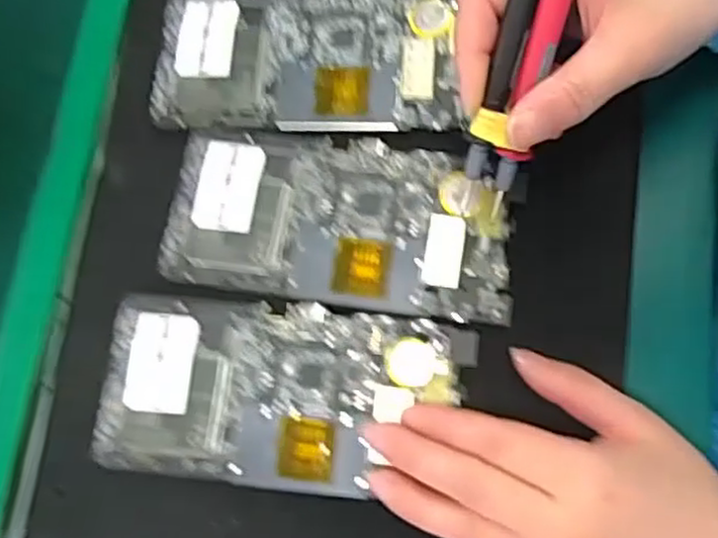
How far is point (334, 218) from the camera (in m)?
0.32
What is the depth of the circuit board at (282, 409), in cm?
30.5
